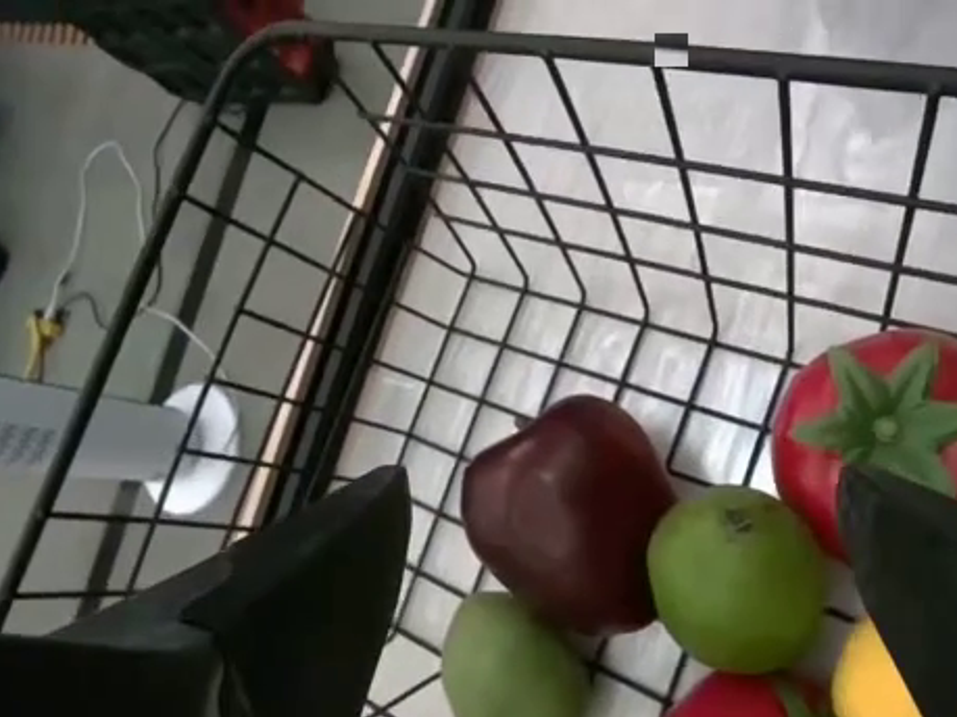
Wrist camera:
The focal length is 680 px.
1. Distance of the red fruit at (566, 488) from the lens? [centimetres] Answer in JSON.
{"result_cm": 19.6}
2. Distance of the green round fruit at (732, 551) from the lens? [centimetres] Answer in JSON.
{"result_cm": 16.5}
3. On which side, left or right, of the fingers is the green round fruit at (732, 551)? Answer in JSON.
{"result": "right"}
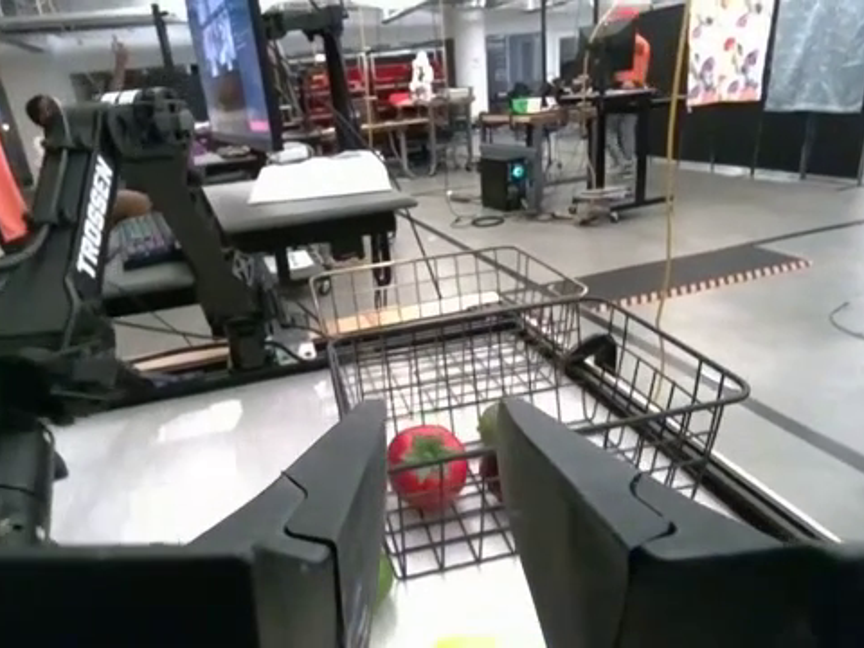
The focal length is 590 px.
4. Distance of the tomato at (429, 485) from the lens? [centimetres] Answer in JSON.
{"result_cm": 45.8}
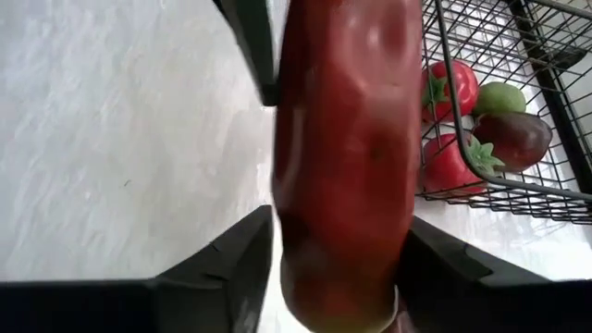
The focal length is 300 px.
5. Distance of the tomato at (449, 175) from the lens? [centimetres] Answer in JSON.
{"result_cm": 29.1}
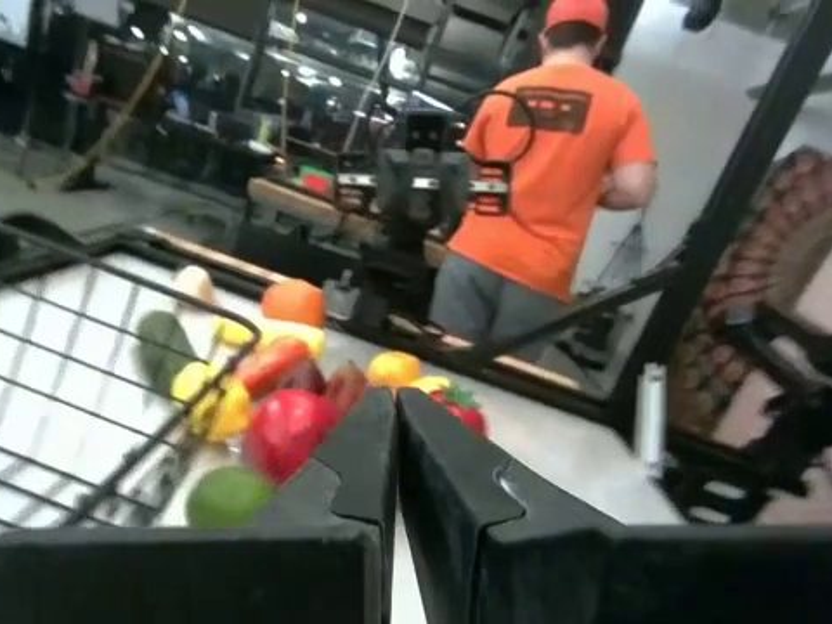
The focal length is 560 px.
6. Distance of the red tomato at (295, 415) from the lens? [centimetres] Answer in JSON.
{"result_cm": 37.6}
